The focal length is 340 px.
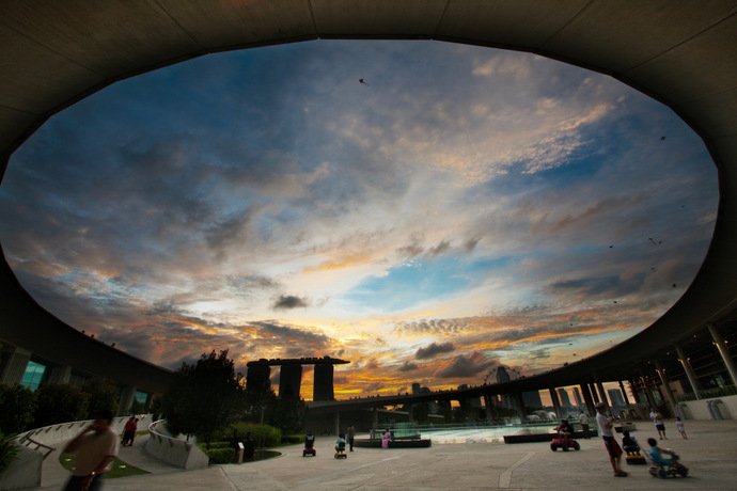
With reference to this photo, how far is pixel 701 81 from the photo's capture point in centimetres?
698

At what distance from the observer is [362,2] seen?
5492 millimetres

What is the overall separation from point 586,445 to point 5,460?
2191cm

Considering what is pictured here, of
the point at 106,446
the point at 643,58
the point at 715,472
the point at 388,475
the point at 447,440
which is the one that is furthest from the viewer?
the point at 447,440

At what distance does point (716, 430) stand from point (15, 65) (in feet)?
112

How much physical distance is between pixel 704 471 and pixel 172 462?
1863 centimetres

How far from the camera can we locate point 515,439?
873 inches

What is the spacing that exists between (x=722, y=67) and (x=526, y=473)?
34.0 ft

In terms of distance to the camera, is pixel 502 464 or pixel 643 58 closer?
pixel 643 58

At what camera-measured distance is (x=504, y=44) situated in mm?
6148

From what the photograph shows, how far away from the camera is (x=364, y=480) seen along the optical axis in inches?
390

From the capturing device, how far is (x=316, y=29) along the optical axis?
5953 mm

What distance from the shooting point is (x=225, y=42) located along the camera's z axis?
594 centimetres

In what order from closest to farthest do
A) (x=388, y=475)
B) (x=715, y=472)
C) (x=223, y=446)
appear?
(x=715, y=472)
(x=388, y=475)
(x=223, y=446)

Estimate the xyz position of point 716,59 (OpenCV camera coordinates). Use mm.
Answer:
(6432, -3448, 6312)

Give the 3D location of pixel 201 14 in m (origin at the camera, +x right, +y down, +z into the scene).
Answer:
(-2.61, -3.61, 5.33)

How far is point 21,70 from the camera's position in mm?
5637

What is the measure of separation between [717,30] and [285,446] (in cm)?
4725

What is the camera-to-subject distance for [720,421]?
32844 millimetres

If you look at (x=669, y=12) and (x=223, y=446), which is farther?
(x=223, y=446)

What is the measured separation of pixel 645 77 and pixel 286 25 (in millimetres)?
6905

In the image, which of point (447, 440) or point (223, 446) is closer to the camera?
point (223, 446)

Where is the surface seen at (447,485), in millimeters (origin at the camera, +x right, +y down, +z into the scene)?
(1902, 5809, 8266)
